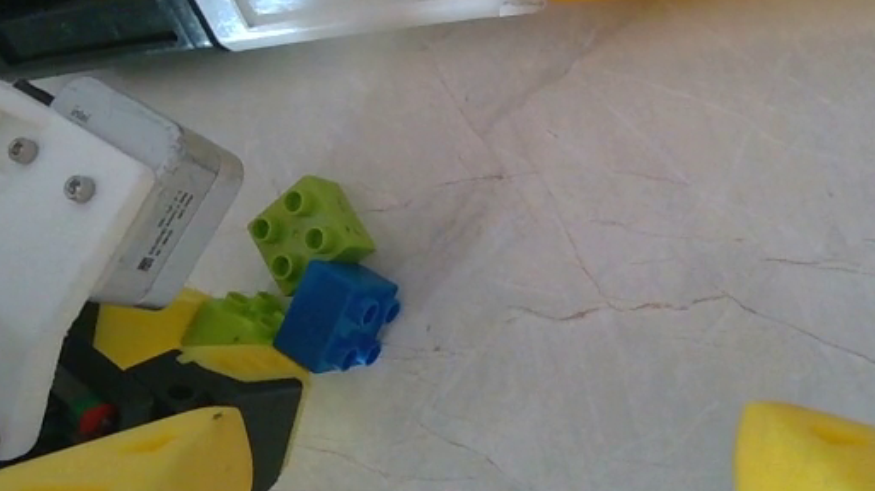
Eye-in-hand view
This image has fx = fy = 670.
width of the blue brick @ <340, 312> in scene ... 3.2 centimeters
